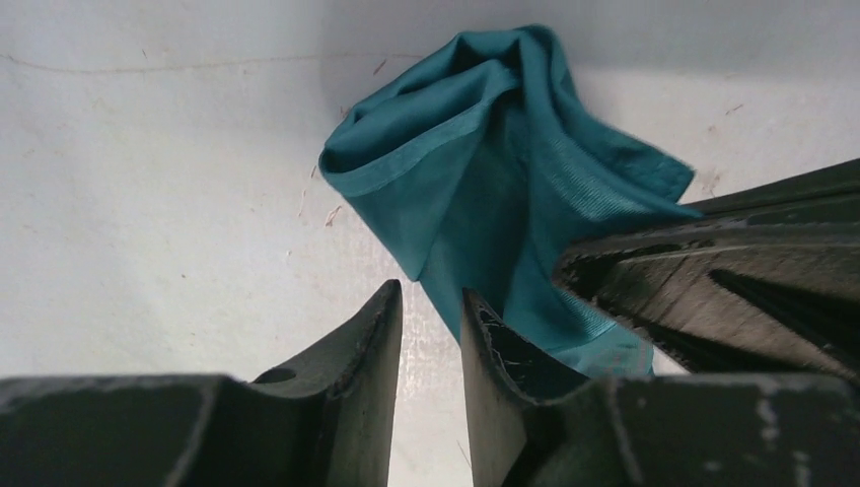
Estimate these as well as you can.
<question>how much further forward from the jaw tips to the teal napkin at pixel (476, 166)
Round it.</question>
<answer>2 cm</answer>
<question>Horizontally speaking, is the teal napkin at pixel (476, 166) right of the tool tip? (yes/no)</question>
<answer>yes</answer>
